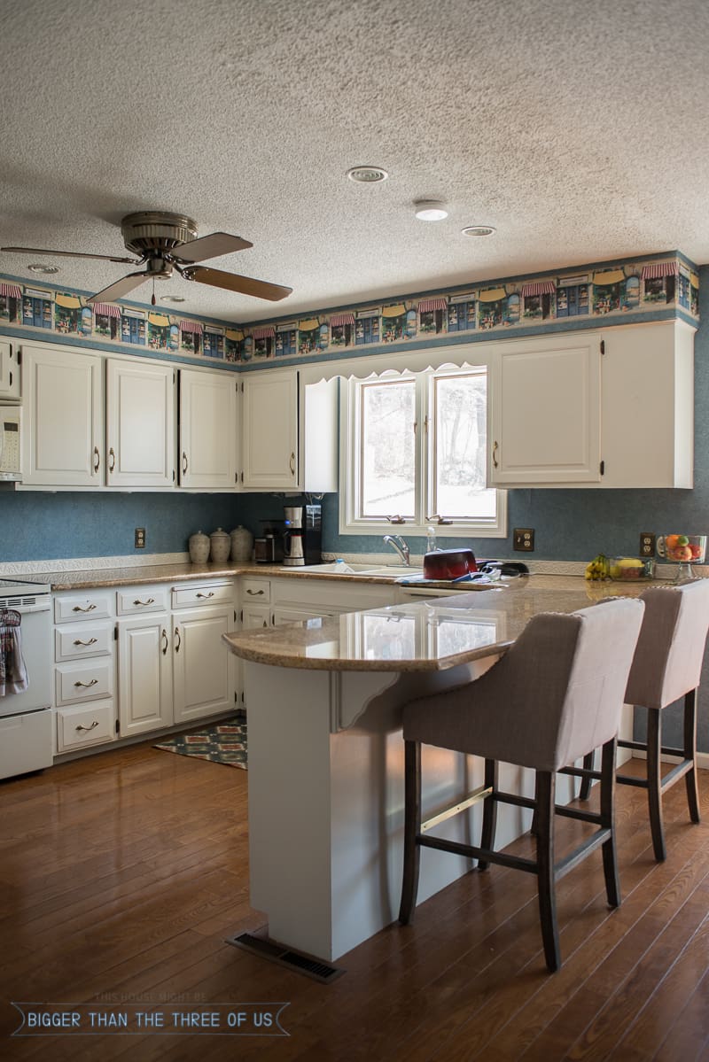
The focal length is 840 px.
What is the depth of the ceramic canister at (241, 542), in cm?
566.8
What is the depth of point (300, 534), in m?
5.352
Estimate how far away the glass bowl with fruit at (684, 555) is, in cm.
389.5
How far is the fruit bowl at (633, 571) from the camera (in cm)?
397.7
